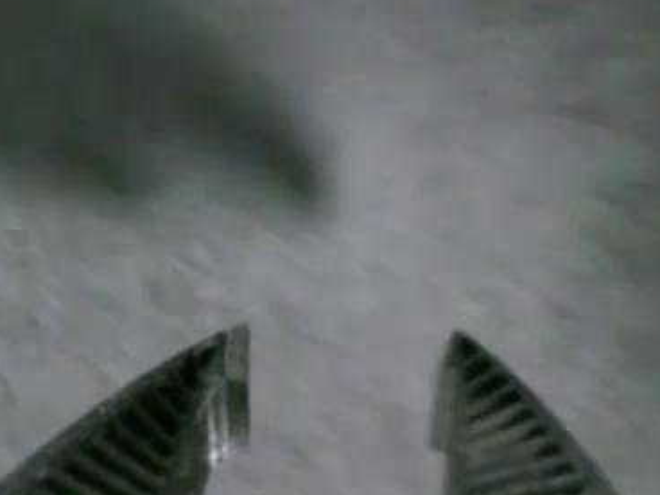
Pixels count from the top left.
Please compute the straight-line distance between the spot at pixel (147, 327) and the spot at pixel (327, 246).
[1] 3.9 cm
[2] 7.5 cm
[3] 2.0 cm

1

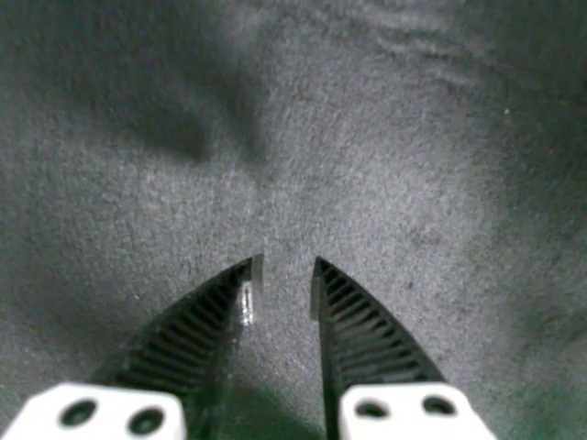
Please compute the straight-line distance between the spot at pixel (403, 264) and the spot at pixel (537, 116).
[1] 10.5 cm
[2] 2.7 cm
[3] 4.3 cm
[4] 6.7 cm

4

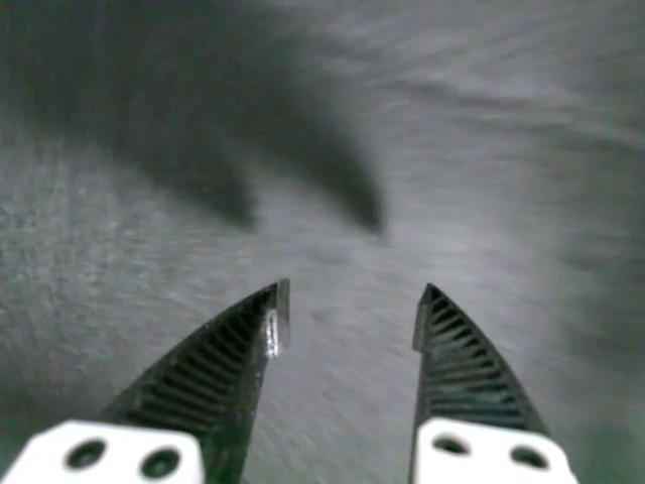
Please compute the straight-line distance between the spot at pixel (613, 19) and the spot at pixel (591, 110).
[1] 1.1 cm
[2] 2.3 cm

2

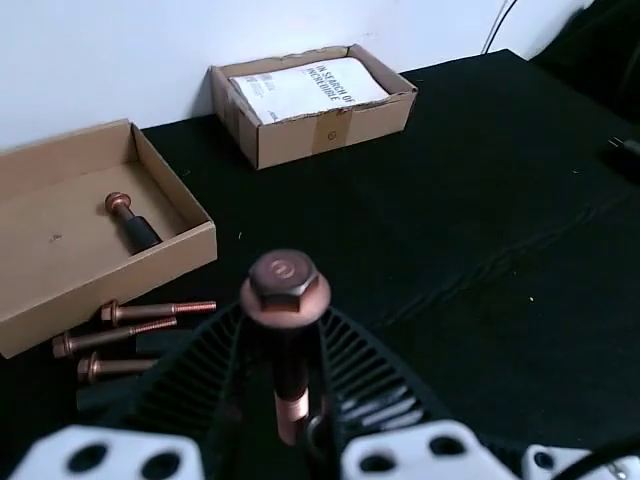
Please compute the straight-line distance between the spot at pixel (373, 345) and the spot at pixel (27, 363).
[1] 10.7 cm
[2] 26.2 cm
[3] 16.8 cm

2

